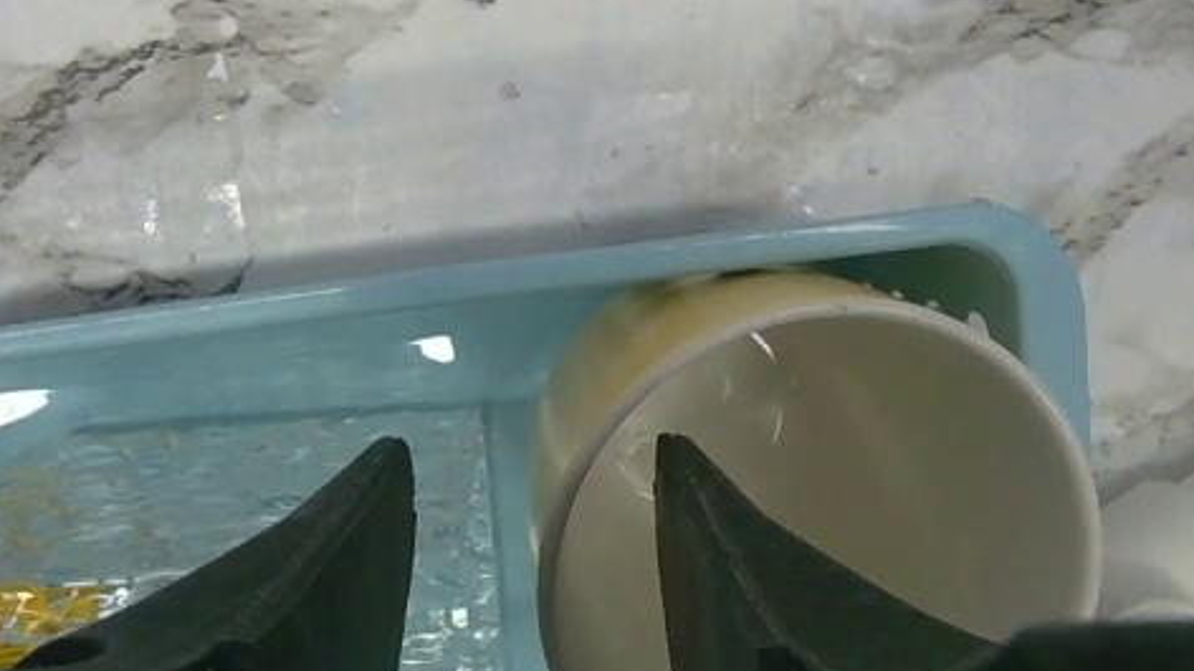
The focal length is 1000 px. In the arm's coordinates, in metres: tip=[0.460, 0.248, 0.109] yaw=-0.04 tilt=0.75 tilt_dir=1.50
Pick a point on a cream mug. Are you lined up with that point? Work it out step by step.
Cream mug: at (876, 424)
Spot straight below the gripper: (540, 370)
Offset right in the image ≈ 0.063 m
Offset up in the image ≈ -0.002 m
Image right, in the arm's axes = (cos(yaw), sin(yaw)) = (cos(-0.04), sin(-0.04)) = (0.999, -0.040)
Image up, in the arm's axes = (-sin(yaw), cos(yaw)) = (0.040, 0.999)
Move = offset right × image right + offset up × image up = 0.063 × (0.999, -0.040) + (-0.002) × (0.040, 0.999) = (0.063, -0.005) m
Goal = tip + move = (0.460, 0.248) + (0.063, -0.005) = (0.523, 0.243) m
Distance to move = √(0.063² + (-0.005)²) = 0.063 m
Lined up (within 0.02 m)? 0.063 ≥ 0.02, so no
